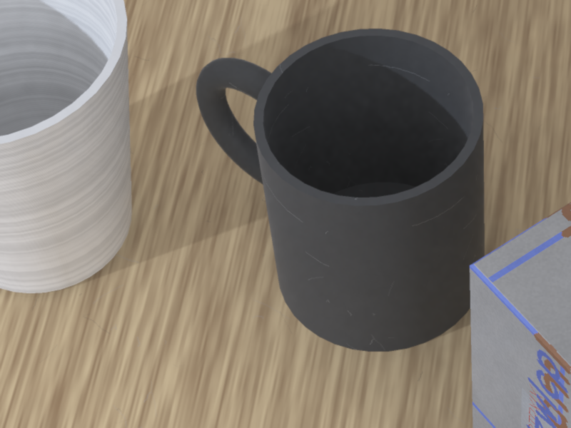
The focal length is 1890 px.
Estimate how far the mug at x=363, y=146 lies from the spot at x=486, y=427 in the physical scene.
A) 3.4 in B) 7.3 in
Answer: B
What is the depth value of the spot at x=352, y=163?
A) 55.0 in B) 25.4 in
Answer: B
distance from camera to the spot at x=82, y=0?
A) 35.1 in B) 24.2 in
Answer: B
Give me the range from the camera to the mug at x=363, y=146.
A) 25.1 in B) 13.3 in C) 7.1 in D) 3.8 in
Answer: A
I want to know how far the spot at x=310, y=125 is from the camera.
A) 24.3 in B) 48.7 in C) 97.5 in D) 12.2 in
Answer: A
